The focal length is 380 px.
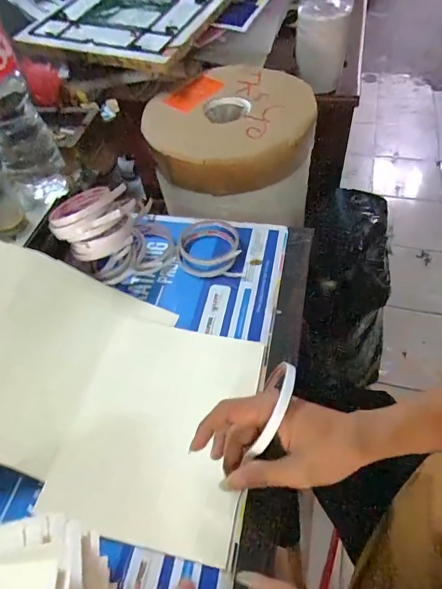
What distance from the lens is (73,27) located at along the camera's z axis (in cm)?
73.9

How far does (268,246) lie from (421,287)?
109.0cm

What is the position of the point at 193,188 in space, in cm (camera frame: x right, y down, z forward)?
(-4.5, -17.7, 63.1)

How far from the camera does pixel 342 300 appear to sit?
0.846 metres

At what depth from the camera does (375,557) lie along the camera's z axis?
447mm

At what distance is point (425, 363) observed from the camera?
120.6 centimetres

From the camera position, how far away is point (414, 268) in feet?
4.793

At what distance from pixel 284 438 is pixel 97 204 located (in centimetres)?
37.9

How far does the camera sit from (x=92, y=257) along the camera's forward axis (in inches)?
18.92

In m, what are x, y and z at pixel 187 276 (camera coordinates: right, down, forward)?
(-0.044, -0.024, 0.509)

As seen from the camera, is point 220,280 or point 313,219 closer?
point 220,280

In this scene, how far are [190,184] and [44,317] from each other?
31.9 cm

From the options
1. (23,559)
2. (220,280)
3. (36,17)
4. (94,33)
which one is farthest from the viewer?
(36,17)

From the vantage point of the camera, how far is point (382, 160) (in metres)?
1.930

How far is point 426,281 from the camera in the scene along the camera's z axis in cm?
141.7

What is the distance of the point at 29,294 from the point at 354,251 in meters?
0.653

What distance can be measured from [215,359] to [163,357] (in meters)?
0.063

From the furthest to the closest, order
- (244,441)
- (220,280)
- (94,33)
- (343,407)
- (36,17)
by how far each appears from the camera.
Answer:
(36,17)
(94,33)
(343,407)
(220,280)
(244,441)

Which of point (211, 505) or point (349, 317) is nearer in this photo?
point (211, 505)

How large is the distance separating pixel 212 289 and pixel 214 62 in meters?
0.524

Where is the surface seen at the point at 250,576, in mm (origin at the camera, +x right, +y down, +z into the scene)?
(22, 210, 282)

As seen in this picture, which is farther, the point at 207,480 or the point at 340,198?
the point at 340,198

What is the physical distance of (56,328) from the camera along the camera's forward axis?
0.452 m
